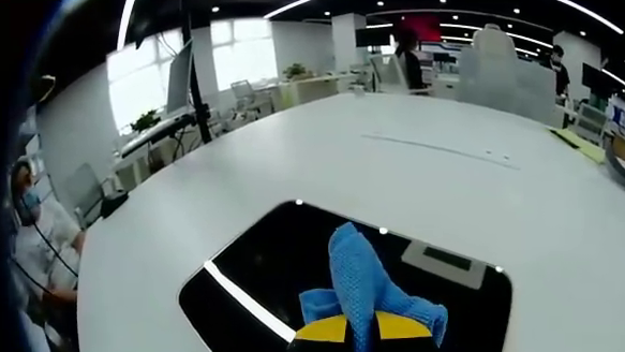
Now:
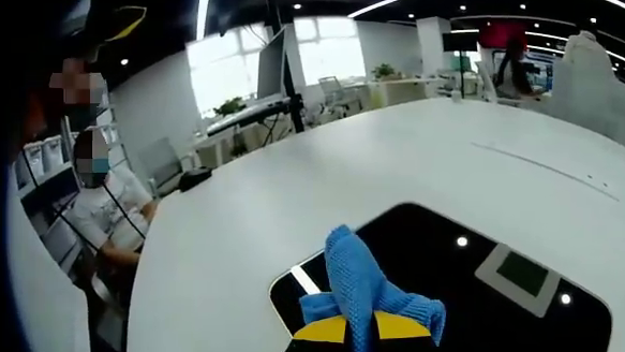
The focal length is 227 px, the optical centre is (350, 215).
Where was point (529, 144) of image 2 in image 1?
[428, 129]
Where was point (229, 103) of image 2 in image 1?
[145, 117]
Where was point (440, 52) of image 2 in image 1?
[353, 47]
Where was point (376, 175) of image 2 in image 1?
[271, 177]
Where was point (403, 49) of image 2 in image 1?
[317, 47]
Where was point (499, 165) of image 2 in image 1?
[391, 153]
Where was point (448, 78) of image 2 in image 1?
[360, 73]
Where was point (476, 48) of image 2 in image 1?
[389, 42]
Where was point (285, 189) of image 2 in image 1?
[192, 202]
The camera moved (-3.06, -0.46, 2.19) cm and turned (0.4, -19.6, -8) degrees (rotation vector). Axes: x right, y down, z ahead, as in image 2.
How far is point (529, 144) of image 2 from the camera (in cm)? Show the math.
Same point in image 1: (428, 129)
Lens distortion: too large to triangulate
Depth by eye: about 32.9 cm
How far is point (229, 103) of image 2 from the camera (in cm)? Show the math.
Same point in image 1: (145, 117)
Lens distortion: too large to triangulate
Depth by eye: about 215.5 cm
